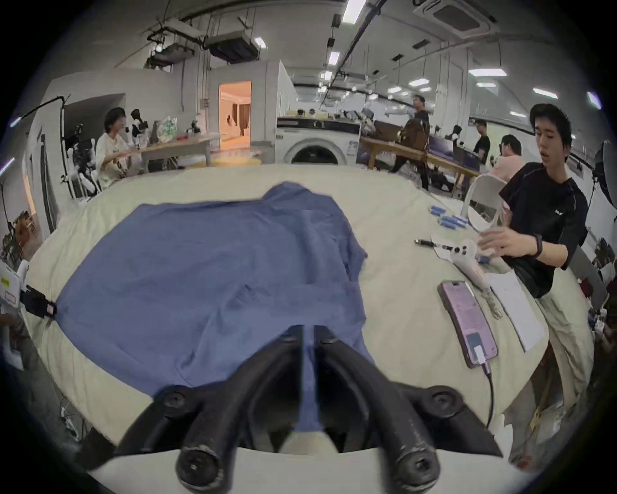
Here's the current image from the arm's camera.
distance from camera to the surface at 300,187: 0.47m
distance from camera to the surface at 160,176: 0.78m
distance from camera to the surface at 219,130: 4.96m
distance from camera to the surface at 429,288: 0.27m
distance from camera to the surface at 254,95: 4.26m
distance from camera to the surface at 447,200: 1.06m
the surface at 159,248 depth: 0.29m
